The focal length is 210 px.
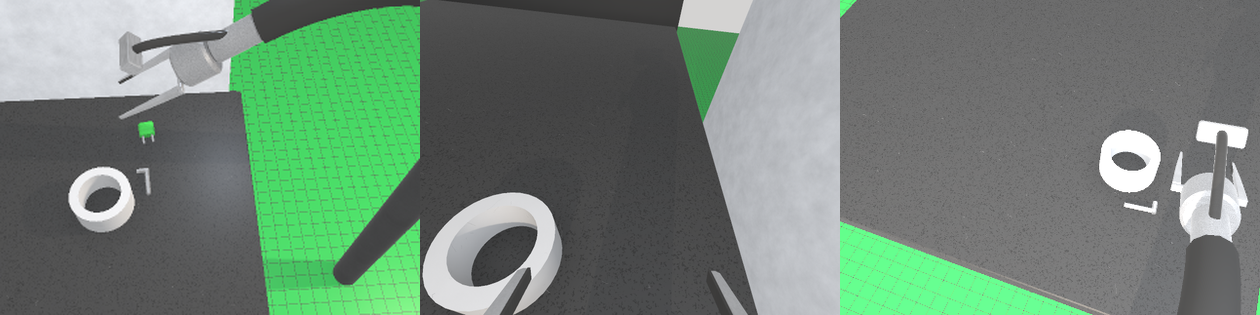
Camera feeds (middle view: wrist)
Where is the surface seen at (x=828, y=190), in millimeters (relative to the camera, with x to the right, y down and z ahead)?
(426, 69, 456)

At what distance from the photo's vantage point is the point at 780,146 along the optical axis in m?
0.61

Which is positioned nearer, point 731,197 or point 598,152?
point 598,152

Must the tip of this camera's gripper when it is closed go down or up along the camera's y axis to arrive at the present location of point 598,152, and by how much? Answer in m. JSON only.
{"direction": "up", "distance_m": 0.055}

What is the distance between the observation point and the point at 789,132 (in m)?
0.58

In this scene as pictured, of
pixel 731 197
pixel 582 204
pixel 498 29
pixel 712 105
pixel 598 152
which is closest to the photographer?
pixel 582 204

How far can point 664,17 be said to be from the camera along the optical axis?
2.934ft

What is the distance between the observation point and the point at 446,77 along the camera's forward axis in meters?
0.48

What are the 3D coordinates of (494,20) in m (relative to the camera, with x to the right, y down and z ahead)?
(-0.497, -0.502, 0.779)

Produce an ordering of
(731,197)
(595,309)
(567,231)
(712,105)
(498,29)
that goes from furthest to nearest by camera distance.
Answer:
(712,105), (731,197), (498,29), (567,231), (595,309)

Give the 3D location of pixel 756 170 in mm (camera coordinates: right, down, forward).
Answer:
(425, 42, 712)

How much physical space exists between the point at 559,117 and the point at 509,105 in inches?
4.32

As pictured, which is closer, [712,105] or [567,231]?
[567,231]

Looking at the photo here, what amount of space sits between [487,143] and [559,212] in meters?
0.19

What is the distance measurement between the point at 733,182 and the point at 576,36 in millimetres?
803

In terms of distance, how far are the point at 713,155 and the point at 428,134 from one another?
1.05 m

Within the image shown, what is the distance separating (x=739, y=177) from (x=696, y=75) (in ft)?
6.74

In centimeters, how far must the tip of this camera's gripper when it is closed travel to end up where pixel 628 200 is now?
21.3

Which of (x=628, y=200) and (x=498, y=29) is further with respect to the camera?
(x=498, y=29)

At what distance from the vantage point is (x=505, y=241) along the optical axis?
0.25 m

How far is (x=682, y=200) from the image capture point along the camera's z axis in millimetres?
308

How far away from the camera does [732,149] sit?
2.930 feet

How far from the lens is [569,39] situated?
0.71 metres

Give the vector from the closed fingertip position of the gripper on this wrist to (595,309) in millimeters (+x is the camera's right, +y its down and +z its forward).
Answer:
(-30, 103, 123)

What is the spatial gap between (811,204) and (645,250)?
46.9cm

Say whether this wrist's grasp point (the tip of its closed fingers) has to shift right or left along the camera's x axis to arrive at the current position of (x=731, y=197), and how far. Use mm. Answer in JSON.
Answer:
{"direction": "right", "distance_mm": 414}

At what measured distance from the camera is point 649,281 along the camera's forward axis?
232mm
